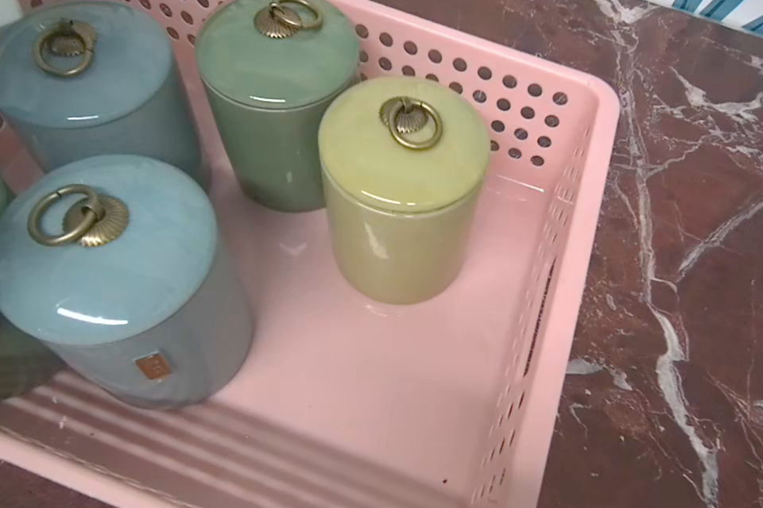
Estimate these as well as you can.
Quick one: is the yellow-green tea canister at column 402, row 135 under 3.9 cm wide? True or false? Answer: false
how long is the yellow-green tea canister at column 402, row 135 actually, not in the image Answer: That's around 10.8 cm.
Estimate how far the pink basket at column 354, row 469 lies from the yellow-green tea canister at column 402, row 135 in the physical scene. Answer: About 14.9 cm.
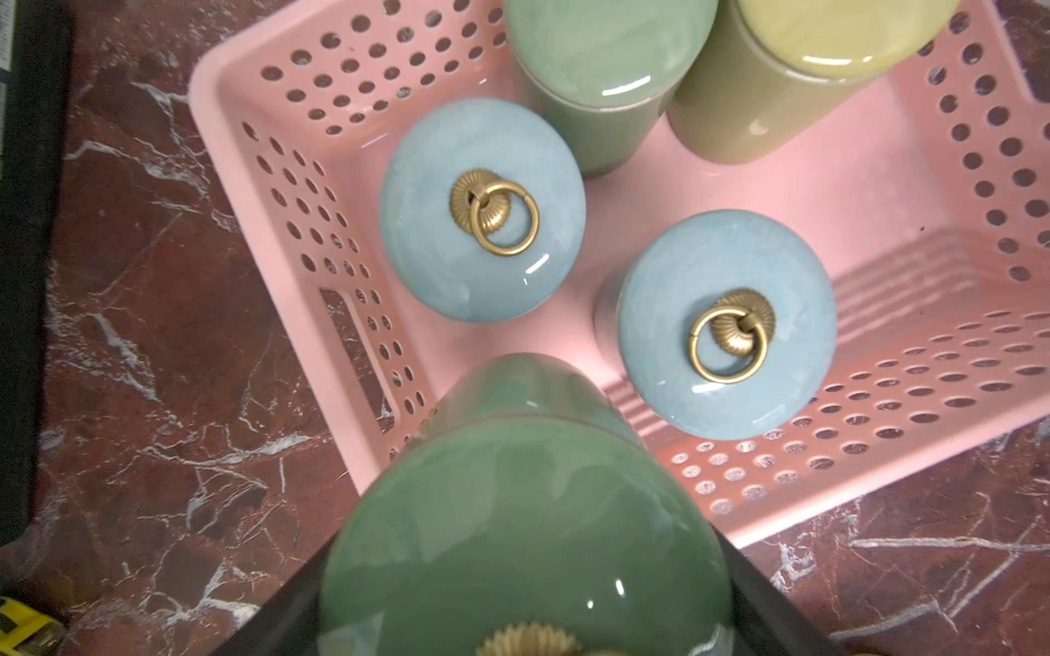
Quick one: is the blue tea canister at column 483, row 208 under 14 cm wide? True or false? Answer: true
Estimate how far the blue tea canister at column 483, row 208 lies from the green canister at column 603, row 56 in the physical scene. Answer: About 6.8 cm.
